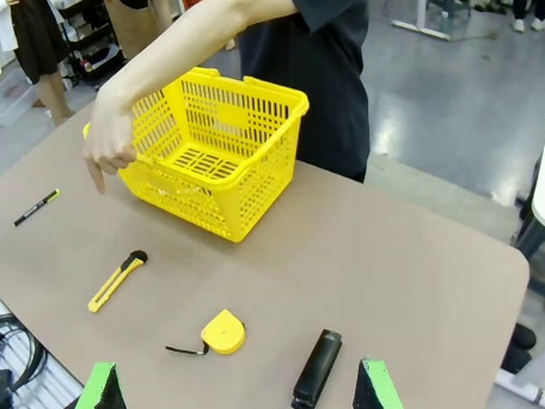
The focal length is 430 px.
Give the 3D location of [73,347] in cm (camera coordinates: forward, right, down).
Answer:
(64.8, -33.4, 23.9)

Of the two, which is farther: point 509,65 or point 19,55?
point 509,65

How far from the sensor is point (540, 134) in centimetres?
232.3

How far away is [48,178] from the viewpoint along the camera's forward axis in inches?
37.89

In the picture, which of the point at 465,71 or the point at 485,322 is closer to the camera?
the point at 485,322

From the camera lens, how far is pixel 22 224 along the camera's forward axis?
866 mm

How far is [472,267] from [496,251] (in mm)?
63

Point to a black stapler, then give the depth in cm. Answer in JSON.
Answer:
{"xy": [316, 371], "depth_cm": 55.1}

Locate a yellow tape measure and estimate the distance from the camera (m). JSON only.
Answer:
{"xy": [222, 331], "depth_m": 0.623}

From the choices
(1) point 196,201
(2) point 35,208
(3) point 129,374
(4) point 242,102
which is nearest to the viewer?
(3) point 129,374

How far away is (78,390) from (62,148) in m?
0.621

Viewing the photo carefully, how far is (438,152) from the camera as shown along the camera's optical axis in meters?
2.260

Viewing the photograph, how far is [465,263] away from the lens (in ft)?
2.269

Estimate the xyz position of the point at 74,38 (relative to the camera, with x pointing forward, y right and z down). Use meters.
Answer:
(2.877, -1.461, -1.281)

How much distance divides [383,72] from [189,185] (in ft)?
8.272

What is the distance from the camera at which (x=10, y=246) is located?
0.821 meters

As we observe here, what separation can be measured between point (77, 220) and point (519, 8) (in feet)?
12.848

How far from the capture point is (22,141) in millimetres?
2710

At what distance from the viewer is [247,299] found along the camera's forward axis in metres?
0.687
